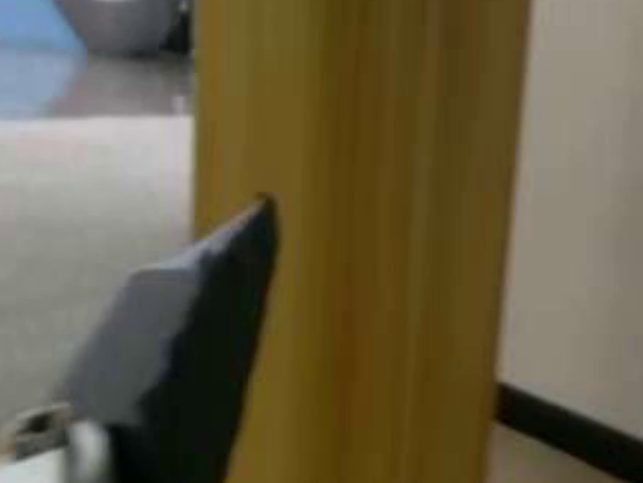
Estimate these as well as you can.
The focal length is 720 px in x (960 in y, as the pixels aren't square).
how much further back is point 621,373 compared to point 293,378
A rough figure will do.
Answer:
About 17 inches
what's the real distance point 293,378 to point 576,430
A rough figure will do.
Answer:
About 25 inches
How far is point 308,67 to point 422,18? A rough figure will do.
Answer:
About 5 inches
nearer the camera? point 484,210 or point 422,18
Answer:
Point 422,18
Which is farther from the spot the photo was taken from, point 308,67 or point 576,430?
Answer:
Point 576,430
